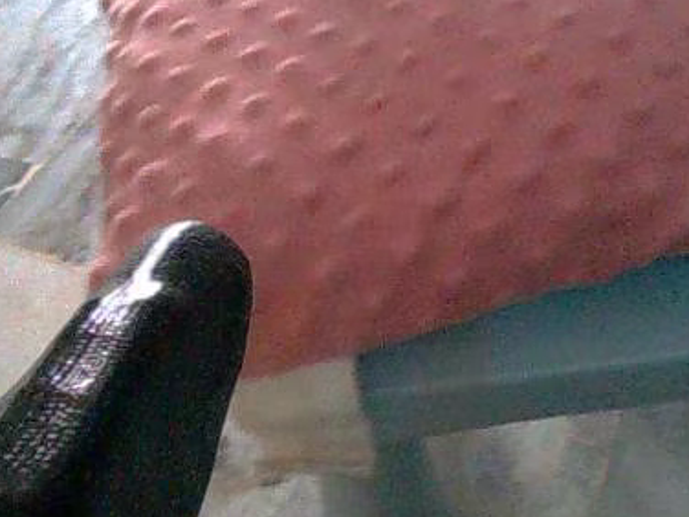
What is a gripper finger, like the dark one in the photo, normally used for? It is used to grasp and hold objects.
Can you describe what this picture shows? A shiny black gripper finger is in front of a pinkish-red sheet covered in small raised bumps, with a blue-green bar or edge beside it and a pale, mottled surface behind.
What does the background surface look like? Pale and mottled, in grey and beige
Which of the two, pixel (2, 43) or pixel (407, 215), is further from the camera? Pixel (2, 43) is further.
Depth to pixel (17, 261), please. Close to 0.795 m.
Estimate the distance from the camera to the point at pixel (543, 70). 0.257 m.
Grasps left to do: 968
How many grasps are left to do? 968 grasps
